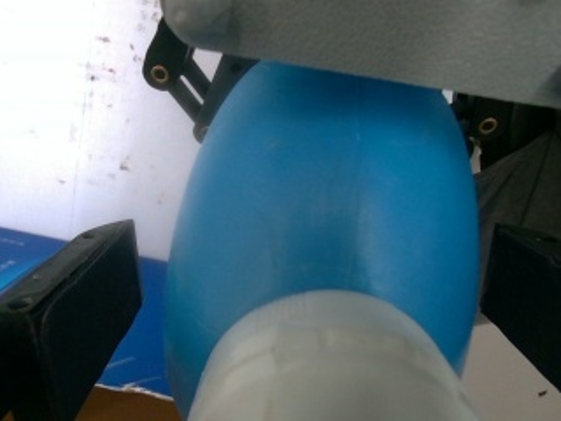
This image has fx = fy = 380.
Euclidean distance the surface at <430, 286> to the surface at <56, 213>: 0.353 m
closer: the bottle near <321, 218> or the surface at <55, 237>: the bottle near <321, 218>
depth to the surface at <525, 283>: 0.084 m
